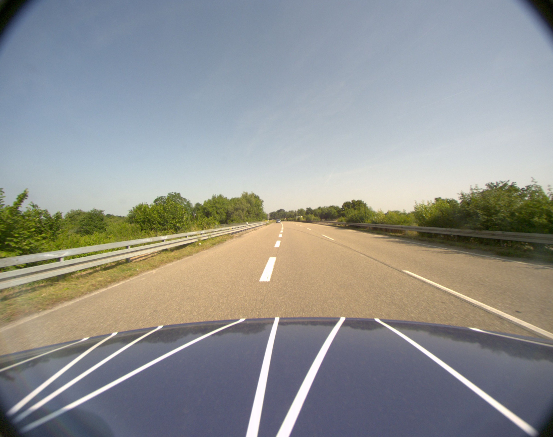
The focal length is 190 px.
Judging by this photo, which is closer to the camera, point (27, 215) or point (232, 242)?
point (27, 215)

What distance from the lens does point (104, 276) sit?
5936 millimetres

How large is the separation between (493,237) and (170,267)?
1240cm

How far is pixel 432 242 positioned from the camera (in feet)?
33.6

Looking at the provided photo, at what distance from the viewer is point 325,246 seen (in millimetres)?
11128

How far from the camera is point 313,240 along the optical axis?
46.8ft

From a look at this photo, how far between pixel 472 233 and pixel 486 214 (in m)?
0.90

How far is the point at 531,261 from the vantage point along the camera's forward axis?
6.01m

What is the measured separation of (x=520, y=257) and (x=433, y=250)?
101 inches

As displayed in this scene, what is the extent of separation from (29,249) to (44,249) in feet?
5.82

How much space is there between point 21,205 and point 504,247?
16.8m

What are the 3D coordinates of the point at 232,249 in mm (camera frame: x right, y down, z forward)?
(-2576, 1661, 11198)

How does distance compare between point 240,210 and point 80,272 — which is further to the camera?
point 240,210

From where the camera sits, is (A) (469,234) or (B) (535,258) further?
(A) (469,234)

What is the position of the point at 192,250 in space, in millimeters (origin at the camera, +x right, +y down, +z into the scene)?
(-4650, 1636, 10650)

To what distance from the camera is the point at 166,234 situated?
1305 cm

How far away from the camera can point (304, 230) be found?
2488 centimetres

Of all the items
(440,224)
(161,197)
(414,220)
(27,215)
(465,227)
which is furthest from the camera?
(161,197)

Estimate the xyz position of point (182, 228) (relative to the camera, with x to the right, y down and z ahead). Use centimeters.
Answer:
(-716, 59, 1464)

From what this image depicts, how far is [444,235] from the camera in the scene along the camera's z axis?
993 centimetres

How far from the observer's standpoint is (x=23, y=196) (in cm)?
572

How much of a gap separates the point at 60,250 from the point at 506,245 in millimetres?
16284

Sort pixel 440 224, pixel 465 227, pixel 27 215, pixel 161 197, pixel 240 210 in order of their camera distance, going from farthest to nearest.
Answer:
pixel 161 197, pixel 240 210, pixel 440 224, pixel 465 227, pixel 27 215
